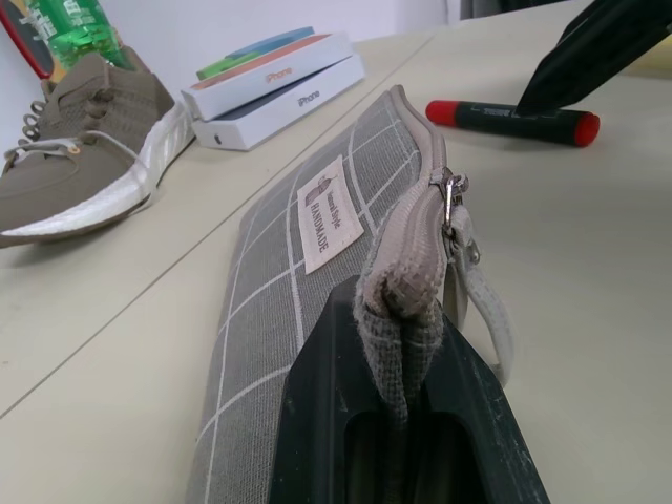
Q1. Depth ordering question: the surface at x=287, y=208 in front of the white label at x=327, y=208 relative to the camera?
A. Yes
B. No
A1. B.

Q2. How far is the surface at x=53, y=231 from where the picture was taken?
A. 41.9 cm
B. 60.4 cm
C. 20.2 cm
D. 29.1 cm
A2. D.

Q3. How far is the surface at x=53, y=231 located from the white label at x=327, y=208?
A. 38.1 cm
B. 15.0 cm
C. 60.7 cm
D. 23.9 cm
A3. D.

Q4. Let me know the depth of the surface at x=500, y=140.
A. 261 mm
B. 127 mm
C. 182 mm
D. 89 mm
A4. A.

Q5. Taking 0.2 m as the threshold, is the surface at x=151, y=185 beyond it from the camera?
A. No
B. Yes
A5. B.

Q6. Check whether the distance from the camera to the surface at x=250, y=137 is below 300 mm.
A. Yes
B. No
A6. B.

